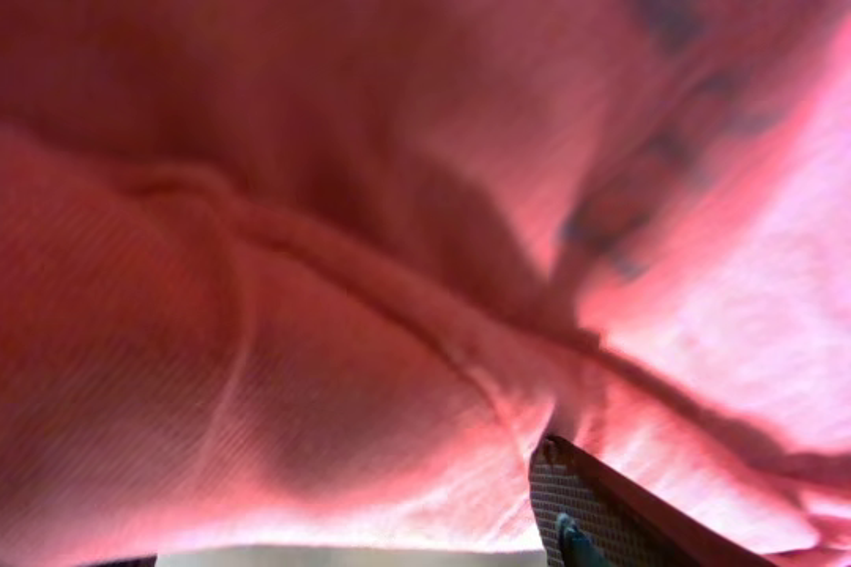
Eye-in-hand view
If the end effector should aim straight at the red cloth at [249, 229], what in-plane move is needed?
a. left by 0 in; down by 2 in
b. left by 0 in; up by 2 in
Answer:
b
